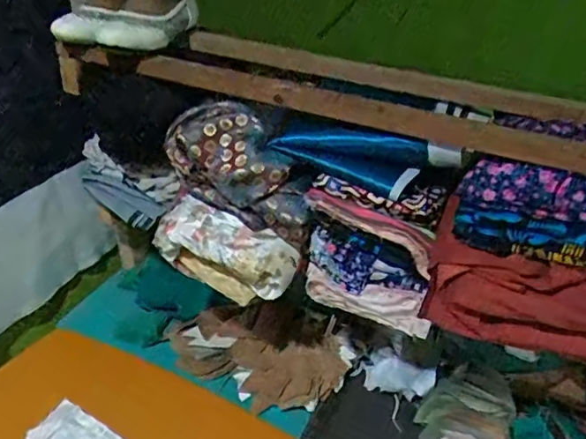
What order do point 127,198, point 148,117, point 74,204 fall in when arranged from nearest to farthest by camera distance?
point 148,117, point 127,198, point 74,204

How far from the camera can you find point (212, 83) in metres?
0.70

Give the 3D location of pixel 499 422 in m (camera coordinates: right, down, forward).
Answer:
(0.308, 0.303, 0.808)

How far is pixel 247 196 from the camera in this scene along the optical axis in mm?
695

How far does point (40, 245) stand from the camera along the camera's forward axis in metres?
0.96

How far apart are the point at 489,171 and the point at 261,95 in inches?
11.54

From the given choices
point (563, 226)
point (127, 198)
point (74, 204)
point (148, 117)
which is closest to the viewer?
point (563, 226)

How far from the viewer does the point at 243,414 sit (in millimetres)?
743

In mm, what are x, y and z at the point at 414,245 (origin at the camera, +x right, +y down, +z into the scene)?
(148, 32, 657)

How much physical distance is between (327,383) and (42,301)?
0.55 m

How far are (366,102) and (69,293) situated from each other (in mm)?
731

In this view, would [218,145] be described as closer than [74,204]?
Yes

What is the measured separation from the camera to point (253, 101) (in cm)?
70.0

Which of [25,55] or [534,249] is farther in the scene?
[25,55]

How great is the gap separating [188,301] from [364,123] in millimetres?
560

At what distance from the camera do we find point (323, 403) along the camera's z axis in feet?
2.80

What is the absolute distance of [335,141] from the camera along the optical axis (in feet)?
2.23

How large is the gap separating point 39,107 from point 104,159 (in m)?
0.13

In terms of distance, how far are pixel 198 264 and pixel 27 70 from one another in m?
0.42

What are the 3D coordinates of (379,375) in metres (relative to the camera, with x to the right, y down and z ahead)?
(0.141, 0.257, 0.883)

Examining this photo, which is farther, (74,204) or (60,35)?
(74,204)

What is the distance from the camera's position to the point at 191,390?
767 millimetres

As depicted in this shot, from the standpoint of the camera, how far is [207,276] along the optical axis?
762mm
